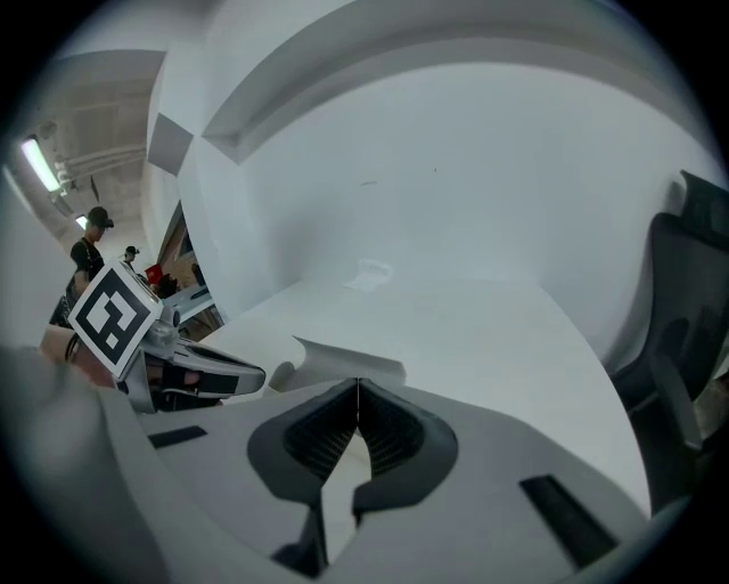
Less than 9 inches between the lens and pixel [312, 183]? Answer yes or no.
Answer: no
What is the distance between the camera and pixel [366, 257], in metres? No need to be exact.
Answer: About 0.52 metres.
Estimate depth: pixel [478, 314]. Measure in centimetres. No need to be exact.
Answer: It's 30 centimetres away.
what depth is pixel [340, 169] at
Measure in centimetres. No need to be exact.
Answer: It's roughly 43 centimetres from the lens.
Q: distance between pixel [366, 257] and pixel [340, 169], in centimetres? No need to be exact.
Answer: Just about 27 centimetres.
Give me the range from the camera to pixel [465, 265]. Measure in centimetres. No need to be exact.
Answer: About 41 centimetres from the camera.
